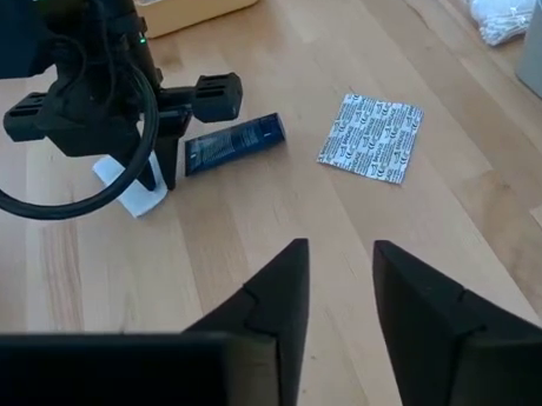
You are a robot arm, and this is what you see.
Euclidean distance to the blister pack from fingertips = 11in
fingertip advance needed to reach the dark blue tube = 10in
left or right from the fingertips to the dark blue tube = left
